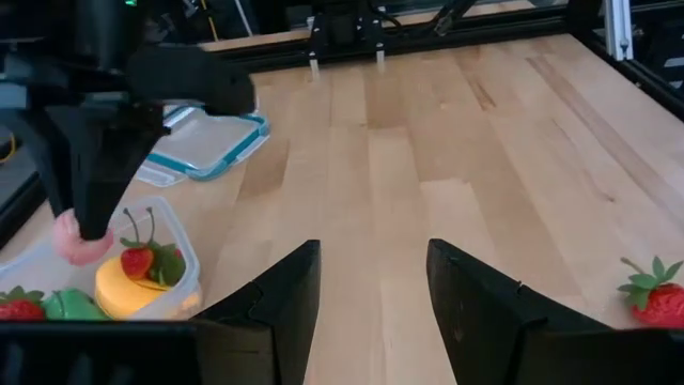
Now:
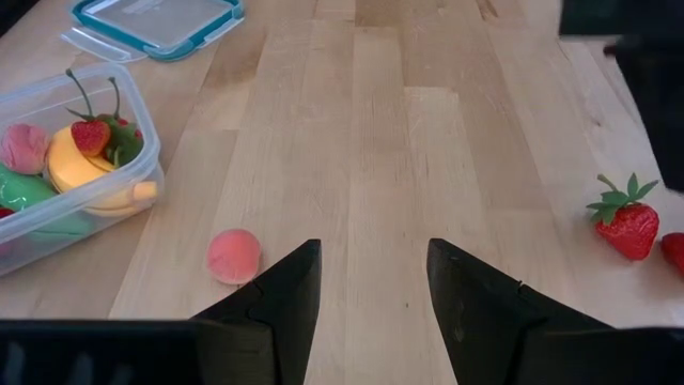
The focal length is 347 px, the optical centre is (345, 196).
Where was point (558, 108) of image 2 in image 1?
[569, 188]
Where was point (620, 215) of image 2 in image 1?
[653, 299]
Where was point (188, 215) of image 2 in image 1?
hidden
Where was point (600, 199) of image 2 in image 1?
[629, 281]
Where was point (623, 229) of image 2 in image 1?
[660, 314]
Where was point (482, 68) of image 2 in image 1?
[490, 157]
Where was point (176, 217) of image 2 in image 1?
hidden
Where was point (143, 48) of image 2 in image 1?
[185, 171]
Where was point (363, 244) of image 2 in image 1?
[399, 347]
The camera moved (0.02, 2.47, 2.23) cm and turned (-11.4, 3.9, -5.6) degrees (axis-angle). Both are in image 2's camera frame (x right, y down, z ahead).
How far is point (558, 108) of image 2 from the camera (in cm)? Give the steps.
Same point in image 1: (569, 188)
Lens distortion: small
Corrected for the turn = (569, 188) rotated by (11.4, -3.9, 5.6) degrees = (544, 140)
Disparity in y = 140 - 108 = 32 px
Pixels from centre = 140 - 196 = -56 px
Depth = (focal length · move down - pixels from centre · move ahead) / disparity = (347 · 2.47 - (-56) · 2.23) / 32 = (857.09 - (-124.88)) / 32 = 981.97 / 32 = 30.7 cm
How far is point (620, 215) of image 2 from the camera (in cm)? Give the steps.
Same point in image 1: (653, 299)
Lens distortion: small
Corrected for the turn = (653, 299) rotated by (11.4, -3.9, 5.6) degrees = (594, 249)
Disparity in y = 249 - 215 = 34 px
Pixels from centre = 249 - 196 = 53 px
Depth = (focal length · move down - pixels from centre · move ahead) / disparity = (347 · 2.47 - 53 · 2.23) / 34 = (857.09 - 118.19) / 34 = 738.9 / 34 = 21.7 cm
